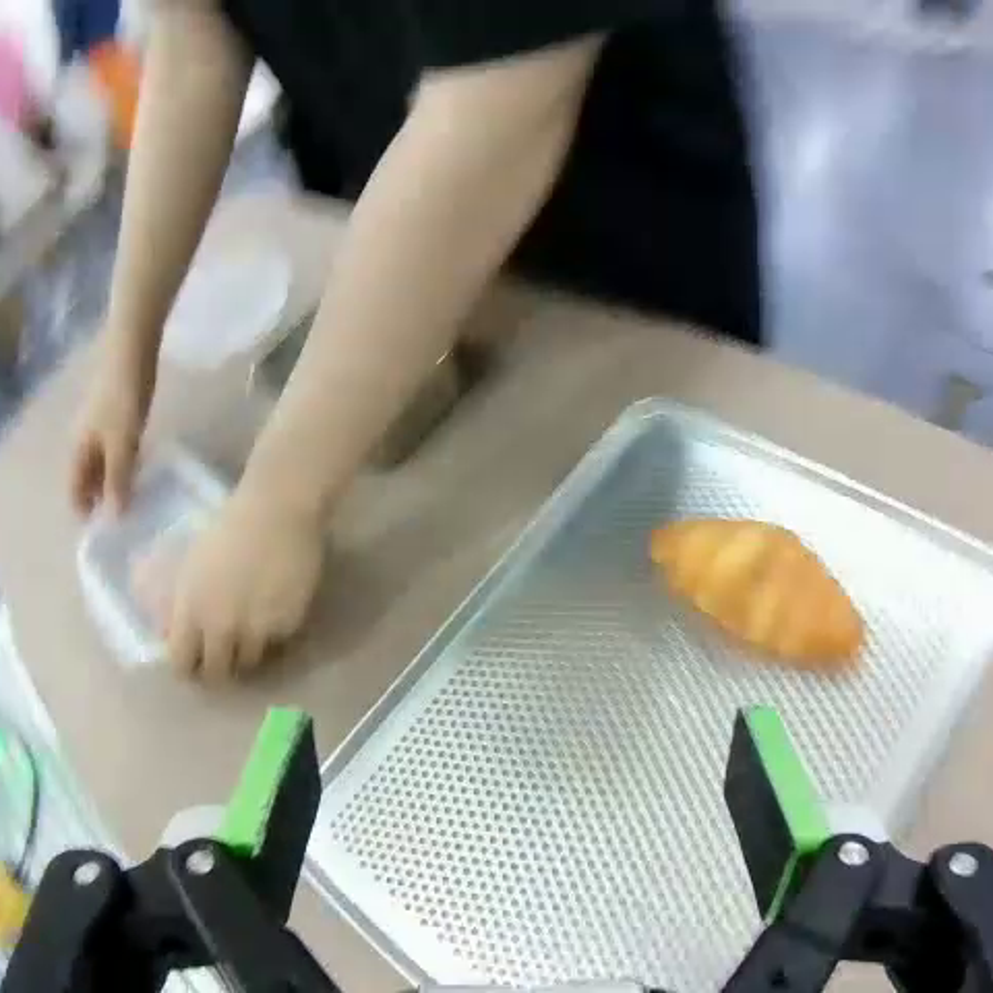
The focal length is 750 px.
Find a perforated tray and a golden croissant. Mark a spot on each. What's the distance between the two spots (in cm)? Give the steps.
Perforated tray: pixel (526, 826), depth ~ 40.8 cm
Golden croissant: pixel (747, 574), depth ~ 40.3 cm
Gap in the image plane ~ 19.2 cm
Depth gap = 40.8 - 40.3 = 0.5 cm
Distance = sqrt(gap in the image plane**2 + depth gap**2) = sqrt(19.2**2 + 0.5**2) = 19.2 cm
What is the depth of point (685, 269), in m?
0.673
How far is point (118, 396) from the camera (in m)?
0.590
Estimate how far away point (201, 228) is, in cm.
62.9
